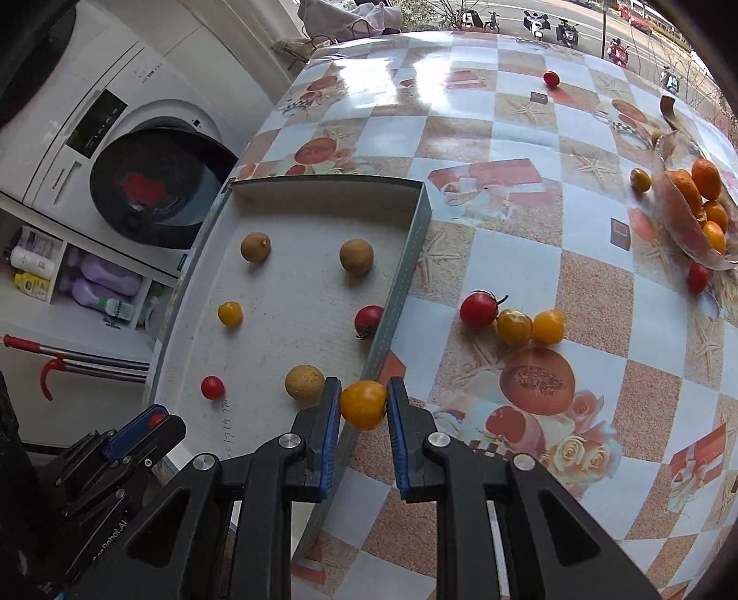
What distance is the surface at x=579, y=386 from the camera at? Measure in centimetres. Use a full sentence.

Relative to the camera, the surface at x=579, y=386 sits at a depth of 13.8 cm.

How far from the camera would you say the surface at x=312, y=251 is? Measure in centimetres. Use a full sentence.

The surface at x=312, y=251 appears at a camera distance of 23.1 cm.

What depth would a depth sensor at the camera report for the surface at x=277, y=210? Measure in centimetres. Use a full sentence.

The surface at x=277, y=210 lies at roughly 26.1 cm from the camera.

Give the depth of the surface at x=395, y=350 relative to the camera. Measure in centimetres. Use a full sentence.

The surface at x=395, y=350 sits 19.0 cm from the camera.

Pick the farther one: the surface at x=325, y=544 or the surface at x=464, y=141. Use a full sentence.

Between the surface at x=464, y=141 and the surface at x=325, y=544, the one that lies farther from the camera is the surface at x=464, y=141.

